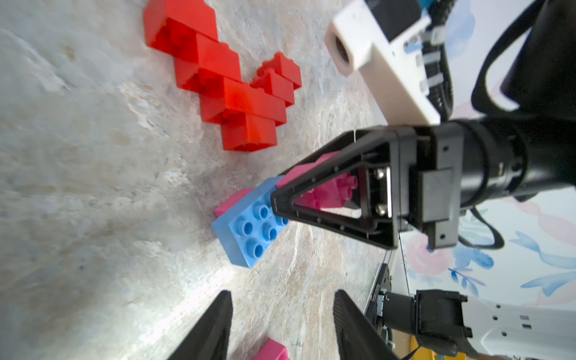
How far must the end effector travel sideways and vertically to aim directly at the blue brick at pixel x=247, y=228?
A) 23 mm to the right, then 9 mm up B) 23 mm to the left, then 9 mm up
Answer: B
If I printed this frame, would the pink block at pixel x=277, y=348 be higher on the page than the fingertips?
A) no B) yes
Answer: A
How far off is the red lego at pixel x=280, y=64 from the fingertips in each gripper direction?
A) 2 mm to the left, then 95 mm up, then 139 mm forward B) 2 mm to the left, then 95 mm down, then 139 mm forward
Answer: A
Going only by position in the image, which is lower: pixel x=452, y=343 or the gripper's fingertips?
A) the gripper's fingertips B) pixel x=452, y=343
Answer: B
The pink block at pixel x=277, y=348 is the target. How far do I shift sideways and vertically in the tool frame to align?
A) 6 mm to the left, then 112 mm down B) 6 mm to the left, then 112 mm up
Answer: A
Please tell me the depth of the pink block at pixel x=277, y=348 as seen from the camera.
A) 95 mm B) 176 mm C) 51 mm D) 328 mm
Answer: B
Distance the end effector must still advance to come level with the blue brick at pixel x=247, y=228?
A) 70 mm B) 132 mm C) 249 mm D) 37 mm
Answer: D
